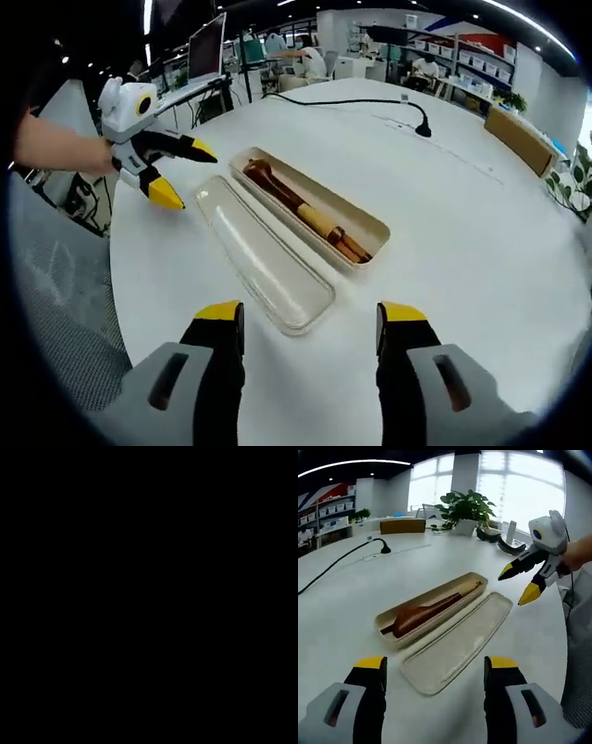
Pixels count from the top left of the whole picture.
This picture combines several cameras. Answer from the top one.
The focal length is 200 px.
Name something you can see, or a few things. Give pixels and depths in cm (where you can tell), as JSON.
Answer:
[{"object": "small microphone", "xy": [423, 128], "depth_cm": 32.4}, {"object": "laptop", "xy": [206, 47]}, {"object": "beige cutlery case", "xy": [310, 206], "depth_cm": 19.6}]

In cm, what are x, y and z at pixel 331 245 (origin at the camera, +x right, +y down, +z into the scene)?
(2.0, 2.2, 15.3)

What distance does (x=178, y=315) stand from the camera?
14.1 cm

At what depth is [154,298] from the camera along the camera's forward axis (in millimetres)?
151

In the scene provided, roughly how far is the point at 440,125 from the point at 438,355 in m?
0.549

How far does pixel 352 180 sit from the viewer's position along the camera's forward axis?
244 mm

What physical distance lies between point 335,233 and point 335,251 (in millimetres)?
21

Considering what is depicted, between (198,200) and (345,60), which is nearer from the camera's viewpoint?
(198,200)

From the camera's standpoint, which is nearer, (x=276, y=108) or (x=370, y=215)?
(x=370, y=215)

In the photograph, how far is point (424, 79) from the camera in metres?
2.749

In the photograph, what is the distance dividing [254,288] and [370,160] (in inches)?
9.21

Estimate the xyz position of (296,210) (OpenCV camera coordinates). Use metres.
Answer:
(-0.010, -0.007, 0.196)

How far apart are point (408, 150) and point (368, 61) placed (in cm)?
397.2

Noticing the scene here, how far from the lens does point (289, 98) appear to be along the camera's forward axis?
51.7cm

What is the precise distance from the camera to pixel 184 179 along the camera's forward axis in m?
0.290

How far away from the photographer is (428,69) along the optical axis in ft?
8.565

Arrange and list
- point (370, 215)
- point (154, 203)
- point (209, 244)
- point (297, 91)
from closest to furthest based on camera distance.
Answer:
point (370, 215), point (209, 244), point (154, 203), point (297, 91)

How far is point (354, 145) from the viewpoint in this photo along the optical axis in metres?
0.306
